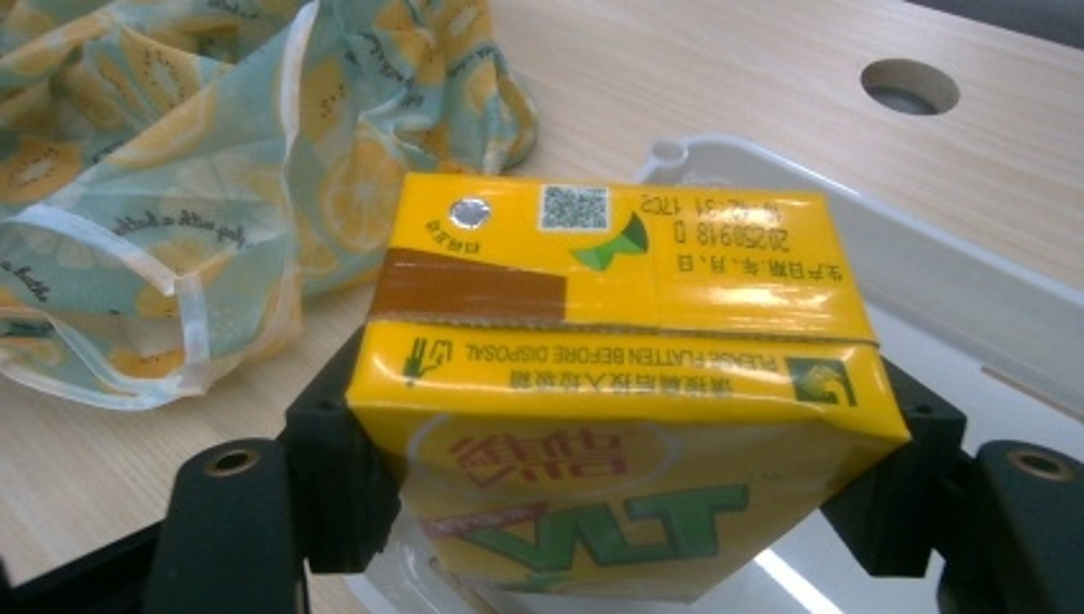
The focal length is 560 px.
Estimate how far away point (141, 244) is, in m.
0.188
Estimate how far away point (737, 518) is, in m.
0.087
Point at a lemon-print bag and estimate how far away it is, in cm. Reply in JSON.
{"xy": [221, 124], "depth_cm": 18.9}
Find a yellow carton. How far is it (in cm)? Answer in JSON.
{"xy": [622, 402], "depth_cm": 6.5}
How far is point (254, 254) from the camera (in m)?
0.194
